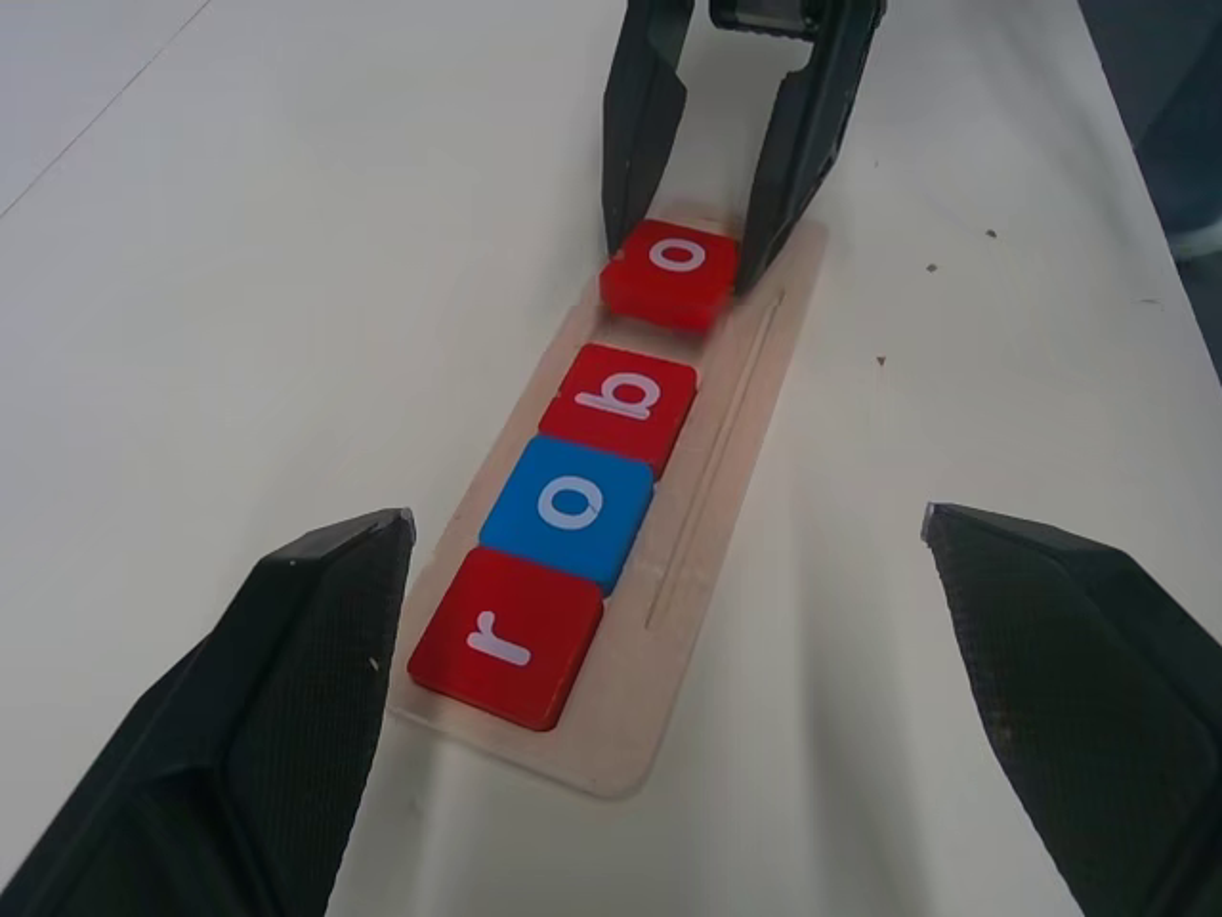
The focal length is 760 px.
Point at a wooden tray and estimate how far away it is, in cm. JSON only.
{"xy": [600, 749], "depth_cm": 14.3}
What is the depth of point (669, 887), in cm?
13.1
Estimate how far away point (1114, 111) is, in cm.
24.9
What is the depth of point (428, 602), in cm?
15.7
